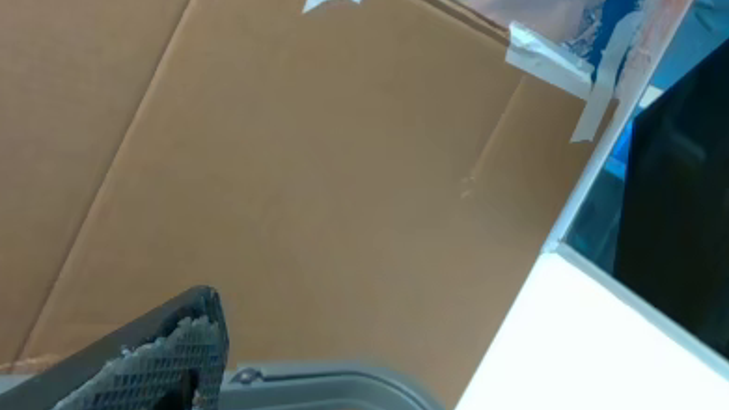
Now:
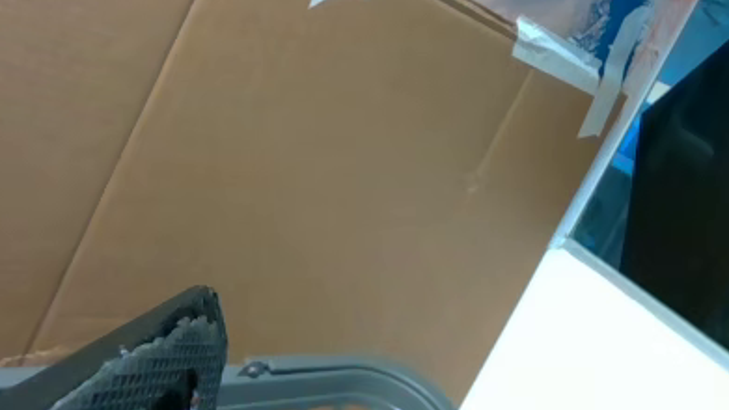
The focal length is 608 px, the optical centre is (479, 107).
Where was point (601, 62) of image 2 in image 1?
[593, 67]
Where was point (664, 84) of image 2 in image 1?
[657, 89]
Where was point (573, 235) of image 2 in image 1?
[566, 239]
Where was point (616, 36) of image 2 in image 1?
[608, 41]
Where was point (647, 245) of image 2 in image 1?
[640, 248]
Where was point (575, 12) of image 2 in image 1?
[567, 17]
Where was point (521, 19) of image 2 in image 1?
[513, 25]
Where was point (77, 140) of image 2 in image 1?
[69, 146]
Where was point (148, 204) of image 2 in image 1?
[140, 209]
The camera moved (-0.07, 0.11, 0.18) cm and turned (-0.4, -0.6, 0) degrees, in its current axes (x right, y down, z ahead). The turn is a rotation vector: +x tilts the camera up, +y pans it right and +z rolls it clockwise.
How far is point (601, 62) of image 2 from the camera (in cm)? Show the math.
Match in image 1: (593, 67)
Lens distortion: small
Corrected for the turn = (593, 67) rotated by (0.4, 0.6, 0) degrees = (600, 63)
Disparity in x = 600 - 601 = -1 px, too small to triangulate
Depth ~ 80.2 cm
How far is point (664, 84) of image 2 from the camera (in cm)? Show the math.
Match in image 1: (657, 89)
Lens distortion: small
Corrected for the turn = (657, 89) rotated by (0.4, 0.6, 0) degrees = (664, 85)
Disparity in y = 85 - 84 = 1 px, too small to triangulate
Depth ~ 87.4 cm
